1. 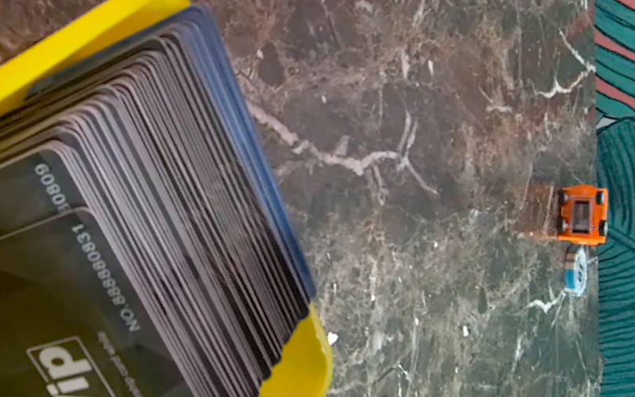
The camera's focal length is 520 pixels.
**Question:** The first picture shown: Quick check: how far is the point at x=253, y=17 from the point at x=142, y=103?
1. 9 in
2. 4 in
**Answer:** 2

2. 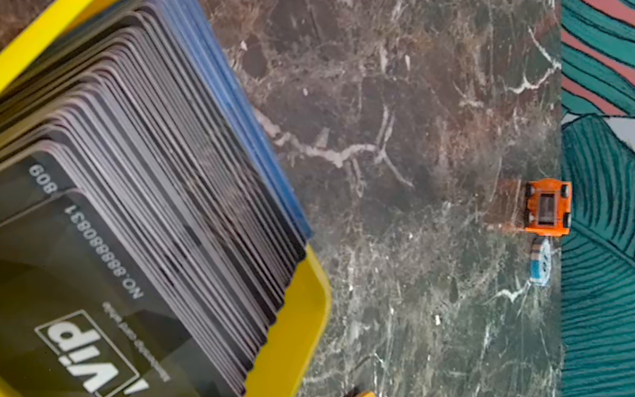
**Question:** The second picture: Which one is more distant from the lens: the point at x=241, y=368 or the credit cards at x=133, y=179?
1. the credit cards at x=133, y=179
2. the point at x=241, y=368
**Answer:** 2

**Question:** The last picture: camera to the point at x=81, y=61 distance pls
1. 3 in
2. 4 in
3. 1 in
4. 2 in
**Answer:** 2

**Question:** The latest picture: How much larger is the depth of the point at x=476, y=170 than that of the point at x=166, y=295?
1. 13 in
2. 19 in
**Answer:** 1

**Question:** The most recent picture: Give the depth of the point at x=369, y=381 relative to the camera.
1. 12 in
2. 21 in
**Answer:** 1

